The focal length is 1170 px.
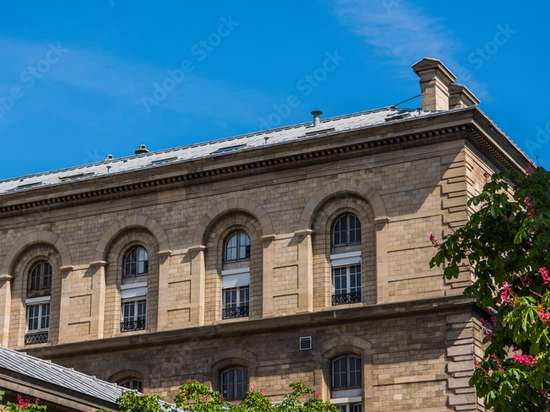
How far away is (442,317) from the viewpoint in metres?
42.4

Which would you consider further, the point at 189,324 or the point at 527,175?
the point at 189,324

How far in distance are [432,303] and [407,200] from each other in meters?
4.39

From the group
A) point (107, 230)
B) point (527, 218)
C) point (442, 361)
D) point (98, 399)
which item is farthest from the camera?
point (107, 230)

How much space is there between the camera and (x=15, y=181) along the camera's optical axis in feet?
189

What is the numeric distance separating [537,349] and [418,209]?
2994cm

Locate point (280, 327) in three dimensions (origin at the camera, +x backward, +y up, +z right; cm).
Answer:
(-4460, -462, 21)

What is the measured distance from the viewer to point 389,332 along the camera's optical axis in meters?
43.1

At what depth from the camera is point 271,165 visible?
47189 millimetres

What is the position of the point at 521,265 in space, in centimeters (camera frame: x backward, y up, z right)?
(-1674, -84, 349)

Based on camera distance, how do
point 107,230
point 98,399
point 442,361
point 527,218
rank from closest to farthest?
1. point 527,218
2. point 98,399
3. point 442,361
4. point 107,230

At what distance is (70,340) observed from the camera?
160 ft

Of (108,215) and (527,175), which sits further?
(108,215)

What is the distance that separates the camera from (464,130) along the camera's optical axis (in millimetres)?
44125

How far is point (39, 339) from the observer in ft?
162

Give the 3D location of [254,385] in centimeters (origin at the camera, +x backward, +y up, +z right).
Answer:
(-4446, -683, -77)

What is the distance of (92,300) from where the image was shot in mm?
48744

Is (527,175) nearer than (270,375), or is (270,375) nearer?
(527,175)

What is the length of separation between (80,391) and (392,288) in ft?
54.5

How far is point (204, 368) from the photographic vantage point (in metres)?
45.5

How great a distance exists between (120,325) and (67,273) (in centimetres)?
360

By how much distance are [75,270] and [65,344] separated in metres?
3.35

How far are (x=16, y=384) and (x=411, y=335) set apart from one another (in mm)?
18775
